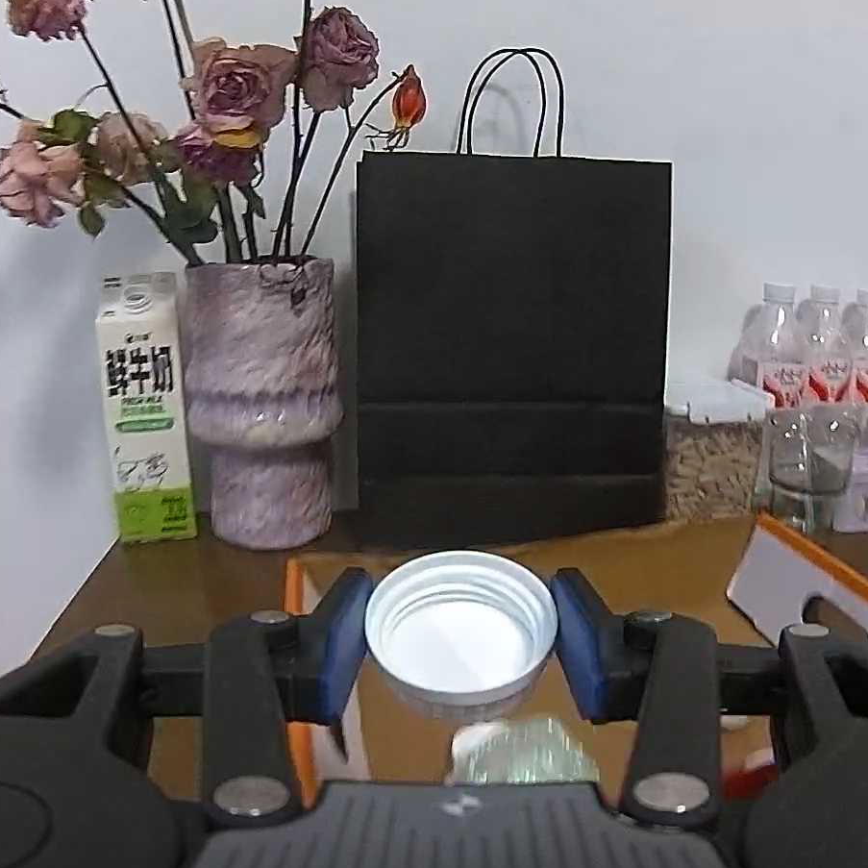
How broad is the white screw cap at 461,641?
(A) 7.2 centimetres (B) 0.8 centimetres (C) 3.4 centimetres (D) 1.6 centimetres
(C)
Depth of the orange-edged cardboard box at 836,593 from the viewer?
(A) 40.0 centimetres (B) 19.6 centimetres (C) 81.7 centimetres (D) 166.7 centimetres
(A)
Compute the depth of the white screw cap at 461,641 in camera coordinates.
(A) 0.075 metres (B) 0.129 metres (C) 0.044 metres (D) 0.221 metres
(B)
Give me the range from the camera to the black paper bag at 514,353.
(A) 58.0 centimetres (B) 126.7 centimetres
(A)
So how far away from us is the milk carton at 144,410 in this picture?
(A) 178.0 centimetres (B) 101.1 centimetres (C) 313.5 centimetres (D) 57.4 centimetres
(D)
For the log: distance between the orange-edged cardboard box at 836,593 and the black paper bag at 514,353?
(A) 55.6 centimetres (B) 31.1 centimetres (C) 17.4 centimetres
(B)
